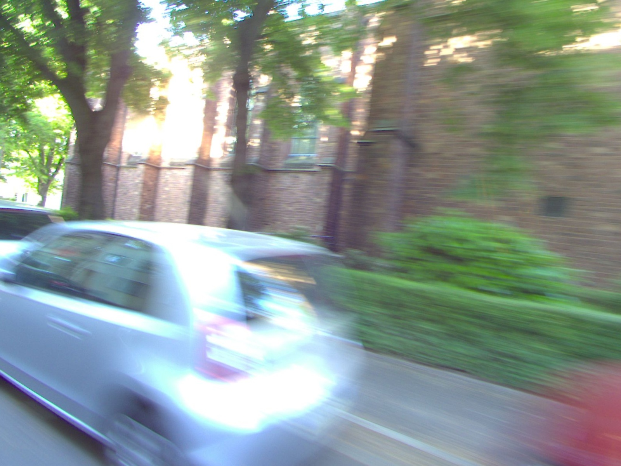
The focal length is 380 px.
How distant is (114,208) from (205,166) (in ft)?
33.4

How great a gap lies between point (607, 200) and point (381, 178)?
239 inches

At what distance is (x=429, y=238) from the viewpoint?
19.0 ft

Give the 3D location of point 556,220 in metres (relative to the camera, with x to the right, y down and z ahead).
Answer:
(6.90, -0.33, 10.79)

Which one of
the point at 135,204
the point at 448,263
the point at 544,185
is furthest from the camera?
the point at 135,204

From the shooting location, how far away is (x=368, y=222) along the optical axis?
1234cm

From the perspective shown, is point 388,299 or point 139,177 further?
point 139,177

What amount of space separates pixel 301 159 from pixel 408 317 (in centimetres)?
1725

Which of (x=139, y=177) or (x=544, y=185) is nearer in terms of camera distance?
(x=544, y=185)

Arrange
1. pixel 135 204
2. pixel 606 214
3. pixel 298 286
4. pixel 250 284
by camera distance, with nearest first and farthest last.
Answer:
pixel 298 286, pixel 250 284, pixel 606 214, pixel 135 204

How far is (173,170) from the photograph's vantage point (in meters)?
26.5

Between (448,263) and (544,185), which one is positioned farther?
(544,185)

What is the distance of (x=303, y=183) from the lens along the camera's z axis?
826 inches

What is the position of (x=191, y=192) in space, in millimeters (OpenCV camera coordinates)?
(-7410, -2405, 23838)

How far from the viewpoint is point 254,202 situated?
8.55m

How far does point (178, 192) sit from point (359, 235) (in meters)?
16.6

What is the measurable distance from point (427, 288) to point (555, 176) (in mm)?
8310

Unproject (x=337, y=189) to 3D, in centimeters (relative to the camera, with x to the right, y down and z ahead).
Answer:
(138, -212, 1957)

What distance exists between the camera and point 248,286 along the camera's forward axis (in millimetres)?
3406

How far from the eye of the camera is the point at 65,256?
271cm

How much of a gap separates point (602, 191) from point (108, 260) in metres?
12.1

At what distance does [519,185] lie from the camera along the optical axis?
5.93m

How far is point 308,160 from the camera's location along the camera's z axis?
21077 millimetres
